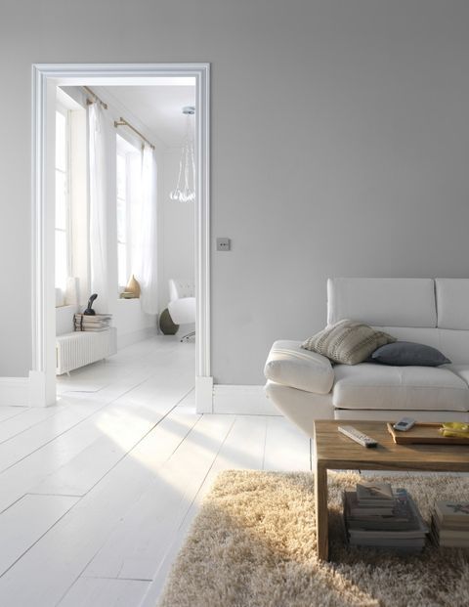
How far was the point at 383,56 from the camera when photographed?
3.76 meters

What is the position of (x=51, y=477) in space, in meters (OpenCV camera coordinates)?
(-0.80, 0.76, 2.58)

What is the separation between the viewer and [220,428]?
347 cm

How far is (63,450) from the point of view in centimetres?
298

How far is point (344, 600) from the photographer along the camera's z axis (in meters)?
1.57

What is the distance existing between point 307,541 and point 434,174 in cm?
266

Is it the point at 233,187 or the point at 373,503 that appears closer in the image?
the point at 373,503

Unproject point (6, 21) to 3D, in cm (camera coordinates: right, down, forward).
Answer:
(-154, -190, 395)

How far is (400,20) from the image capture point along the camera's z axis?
12.3 ft

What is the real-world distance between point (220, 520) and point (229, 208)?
7.47 ft

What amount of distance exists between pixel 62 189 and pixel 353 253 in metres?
3.30

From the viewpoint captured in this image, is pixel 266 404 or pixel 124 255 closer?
pixel 266 404

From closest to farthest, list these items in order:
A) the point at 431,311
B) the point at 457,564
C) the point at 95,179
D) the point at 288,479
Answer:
the point at 457,564 < the point at 288,479 < the point at 431,311 < the point at 95,179

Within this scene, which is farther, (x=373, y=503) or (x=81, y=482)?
(x=81, y=482)

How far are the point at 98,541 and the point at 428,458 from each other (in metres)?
1.11

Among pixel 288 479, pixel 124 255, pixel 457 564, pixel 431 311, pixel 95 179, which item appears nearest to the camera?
pixel 457 564

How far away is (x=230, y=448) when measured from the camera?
3057 mm

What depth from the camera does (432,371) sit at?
2879 mm

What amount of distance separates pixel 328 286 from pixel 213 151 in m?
1.18

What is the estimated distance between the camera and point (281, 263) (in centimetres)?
386

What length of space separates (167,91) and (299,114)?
307 centimetres

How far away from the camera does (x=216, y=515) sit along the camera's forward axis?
2.10 meters

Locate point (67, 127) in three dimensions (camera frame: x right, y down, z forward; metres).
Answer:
(-1.67, -1.77, 5.89)
